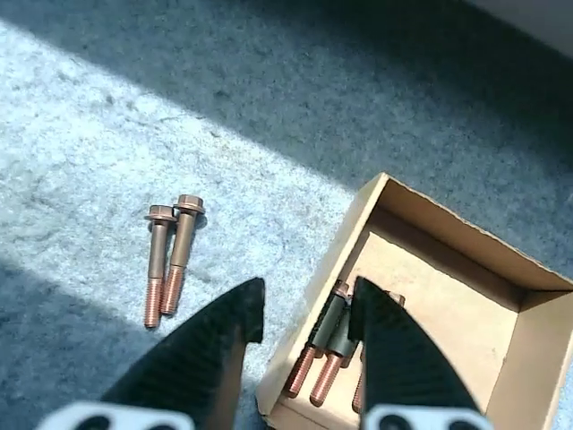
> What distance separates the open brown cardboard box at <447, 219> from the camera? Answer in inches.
10.1 in from the camera.
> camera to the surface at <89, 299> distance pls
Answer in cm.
The surface at <89, 299> sits about 24.6 cm away.
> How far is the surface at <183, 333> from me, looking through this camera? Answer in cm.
Roughly 9.9 cm from the viewpoint.
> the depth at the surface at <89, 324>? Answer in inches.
Roughly 9.6 in.
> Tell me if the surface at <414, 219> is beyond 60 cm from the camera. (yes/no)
No
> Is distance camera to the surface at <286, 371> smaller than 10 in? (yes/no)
Yes
